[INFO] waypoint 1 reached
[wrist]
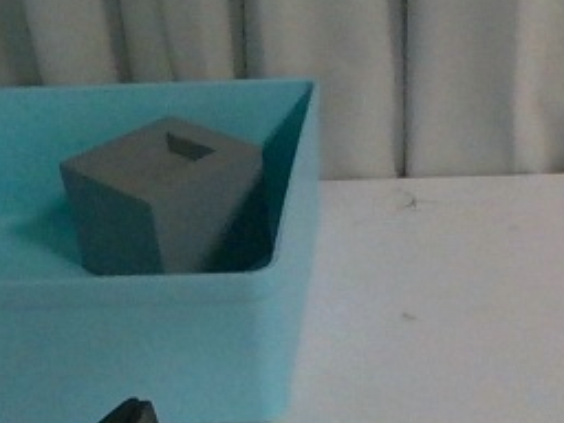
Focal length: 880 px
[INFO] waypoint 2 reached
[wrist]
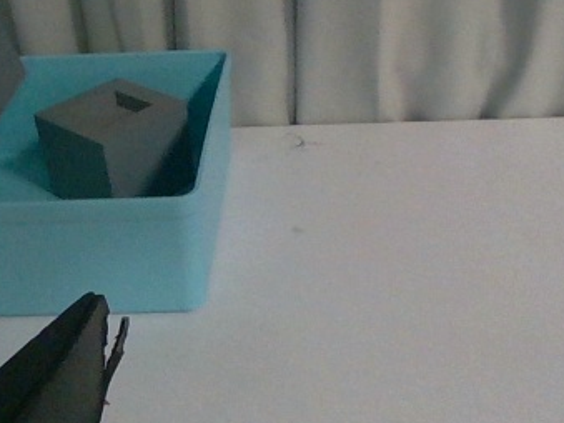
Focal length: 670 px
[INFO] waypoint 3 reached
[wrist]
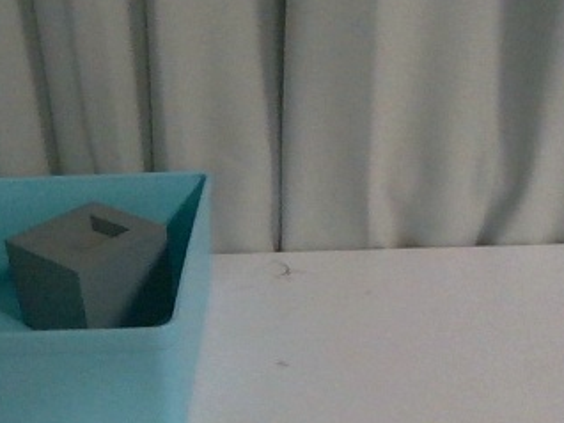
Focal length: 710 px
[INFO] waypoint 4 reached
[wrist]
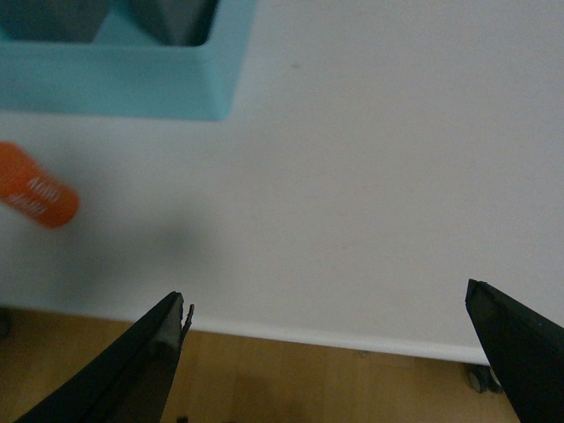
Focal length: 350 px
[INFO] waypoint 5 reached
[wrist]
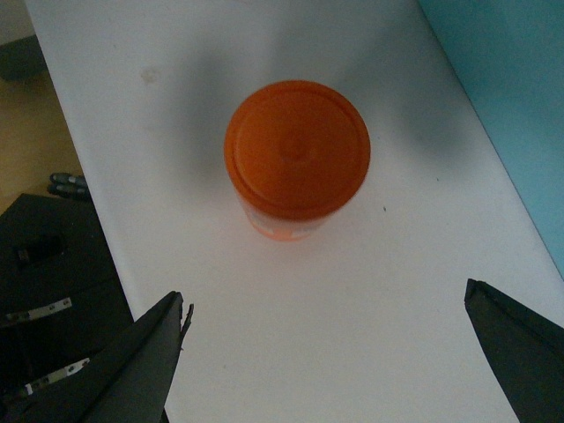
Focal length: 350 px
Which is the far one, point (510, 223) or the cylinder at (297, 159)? I'd go with point (510, 223).
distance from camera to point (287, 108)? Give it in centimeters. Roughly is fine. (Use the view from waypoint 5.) 11 cm from the camera.
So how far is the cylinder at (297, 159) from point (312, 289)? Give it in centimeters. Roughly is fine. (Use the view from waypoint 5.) Best guess: 10 cm.
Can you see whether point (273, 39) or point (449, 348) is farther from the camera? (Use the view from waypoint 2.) Farther: point (273, 39)
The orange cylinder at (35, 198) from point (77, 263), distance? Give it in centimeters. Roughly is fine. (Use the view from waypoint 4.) It comes to 7 cm.
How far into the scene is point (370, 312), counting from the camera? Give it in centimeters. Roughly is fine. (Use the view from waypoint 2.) Close to 47 cm.
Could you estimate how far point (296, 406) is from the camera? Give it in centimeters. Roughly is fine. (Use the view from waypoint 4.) About 89 cm from the camera.
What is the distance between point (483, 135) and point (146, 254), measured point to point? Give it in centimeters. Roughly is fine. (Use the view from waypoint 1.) ~28 cm
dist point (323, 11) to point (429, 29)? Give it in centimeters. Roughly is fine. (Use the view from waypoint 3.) My estimate is 9 cm.
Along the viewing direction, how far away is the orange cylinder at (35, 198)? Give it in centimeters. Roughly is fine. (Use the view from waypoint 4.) Close to 31 cm.
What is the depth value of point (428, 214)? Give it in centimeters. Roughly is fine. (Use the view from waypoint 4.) Its depth is about 33 cm.
